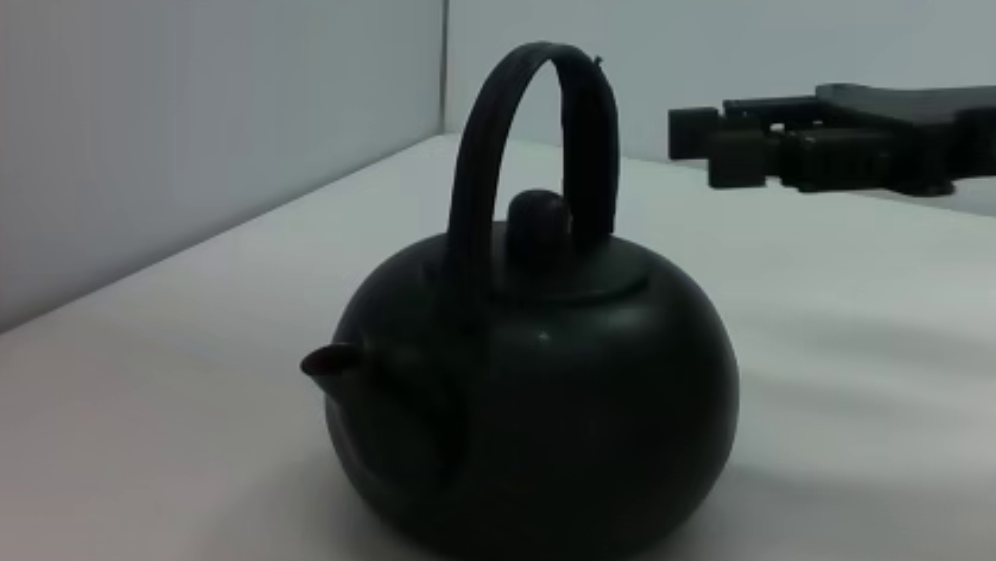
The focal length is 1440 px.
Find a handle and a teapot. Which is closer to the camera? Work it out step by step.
Handle: pixel (588, 112), depth ≈ 48.6 cm
Teapot: pixel (528, 379), depth ≈ 41.5 cm
Depths: 41.5 < 48.6
Closer: teapot
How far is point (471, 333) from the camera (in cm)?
42.0
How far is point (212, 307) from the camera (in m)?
0.65
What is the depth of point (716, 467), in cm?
45.0
